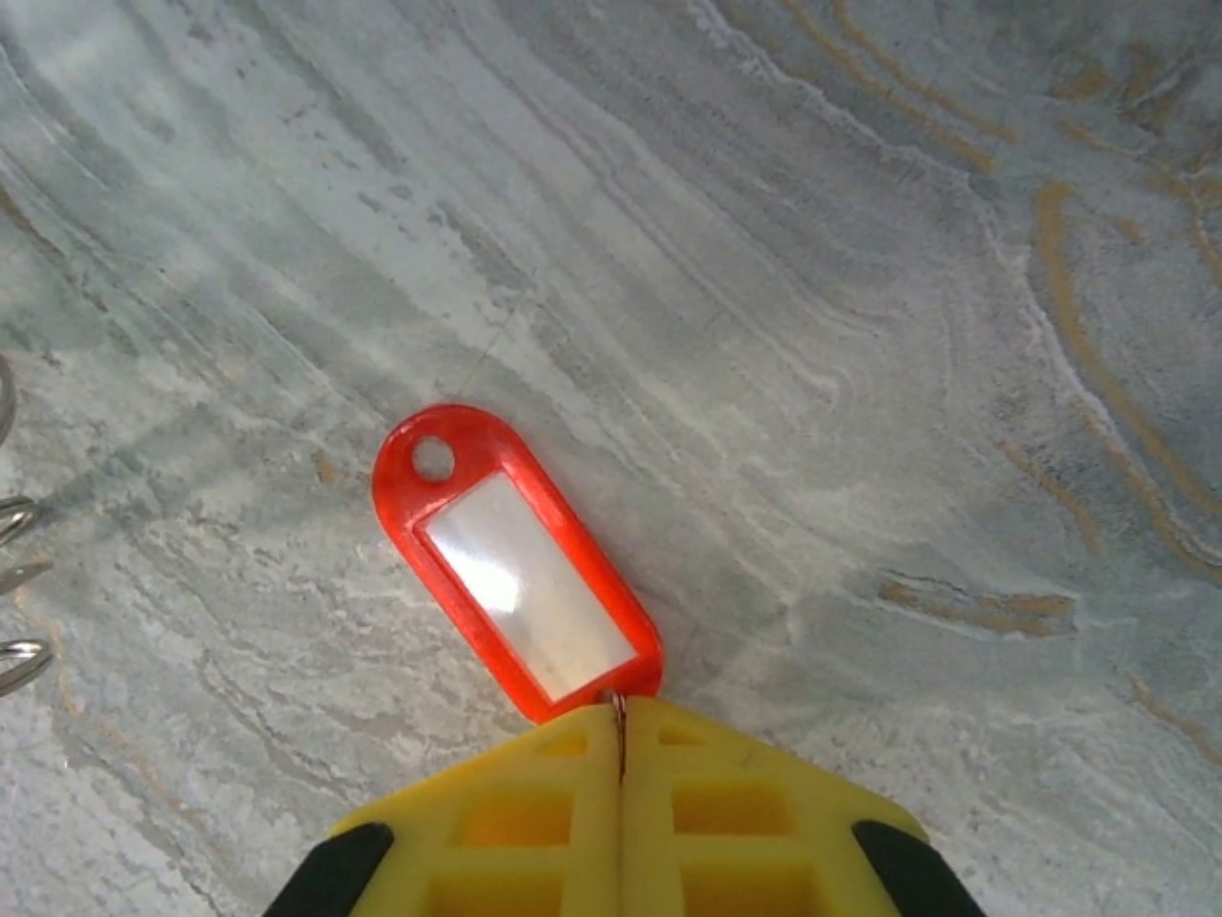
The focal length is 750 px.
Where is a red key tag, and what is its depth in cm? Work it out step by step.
Location: (482, 524)
Endpoints: (405, 420), (606, 692)
Span in the image = √((606 − 405)² + (692 − 420)²) = 338 px
True span ≈ 4.4 cm
Depth = focal length × true span / span in the image = 750 × 4.4 / 338 = 9.8 cm
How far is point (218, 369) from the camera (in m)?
0.096
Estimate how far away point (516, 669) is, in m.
0.100
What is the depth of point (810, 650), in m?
0.096
